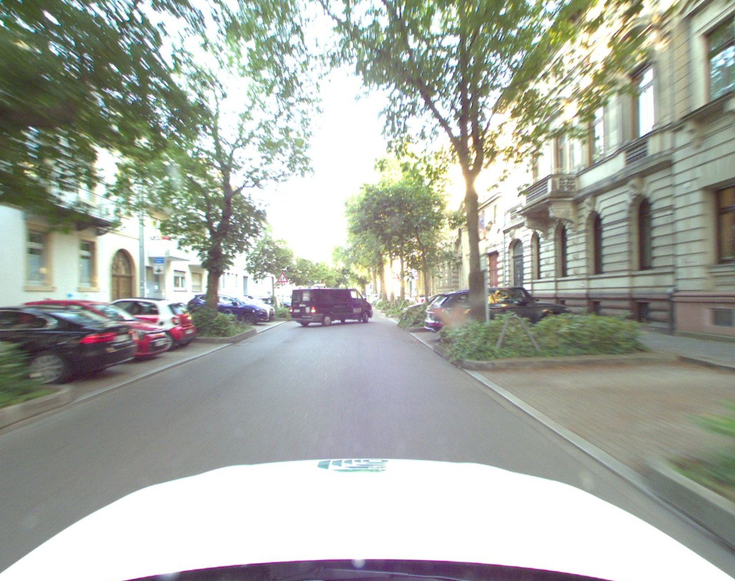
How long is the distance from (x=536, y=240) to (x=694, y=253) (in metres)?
10.5

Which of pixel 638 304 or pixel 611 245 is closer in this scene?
pixel 638 304

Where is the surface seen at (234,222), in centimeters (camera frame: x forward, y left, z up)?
(1644, 513, 257)

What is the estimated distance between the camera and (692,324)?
37.8 feet

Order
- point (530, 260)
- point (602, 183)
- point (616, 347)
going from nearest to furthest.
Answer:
point (616, 347)
point (602, 183)
point (530, 260)

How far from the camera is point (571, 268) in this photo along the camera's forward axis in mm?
18028

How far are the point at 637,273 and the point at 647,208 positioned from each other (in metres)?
2.17

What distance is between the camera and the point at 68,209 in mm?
8403

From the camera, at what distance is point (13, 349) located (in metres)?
6.00

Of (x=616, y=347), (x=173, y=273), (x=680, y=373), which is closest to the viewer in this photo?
(x=680, y=373)

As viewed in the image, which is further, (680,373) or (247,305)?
(247,305)

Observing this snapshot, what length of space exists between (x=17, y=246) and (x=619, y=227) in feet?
64.9

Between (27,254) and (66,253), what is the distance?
2050 mm

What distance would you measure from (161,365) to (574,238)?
15.6m

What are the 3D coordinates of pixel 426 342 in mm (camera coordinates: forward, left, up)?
(14084, -1842, -1662)

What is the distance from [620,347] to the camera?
31.2 feet

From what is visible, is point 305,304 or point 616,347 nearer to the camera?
point 616,347

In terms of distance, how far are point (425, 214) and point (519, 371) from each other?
11474 mm

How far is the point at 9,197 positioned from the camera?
18.4 ft

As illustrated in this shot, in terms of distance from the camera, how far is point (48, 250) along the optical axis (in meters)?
15.3

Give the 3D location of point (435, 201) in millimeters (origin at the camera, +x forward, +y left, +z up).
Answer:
(19710, -2985, 3923)

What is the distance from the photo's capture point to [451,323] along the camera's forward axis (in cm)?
1160

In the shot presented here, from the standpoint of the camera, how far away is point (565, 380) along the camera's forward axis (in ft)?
24.9
